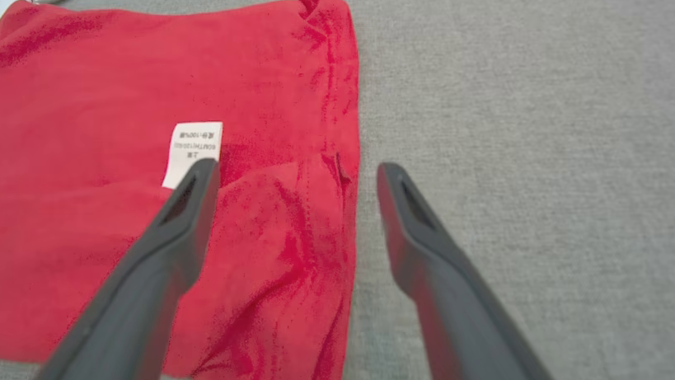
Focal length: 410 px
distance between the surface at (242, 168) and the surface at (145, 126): 0.06 m
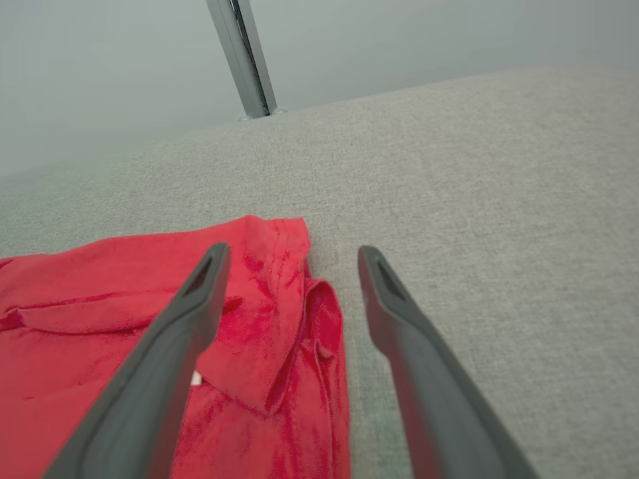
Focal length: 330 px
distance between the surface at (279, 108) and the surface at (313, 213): 0.48 m
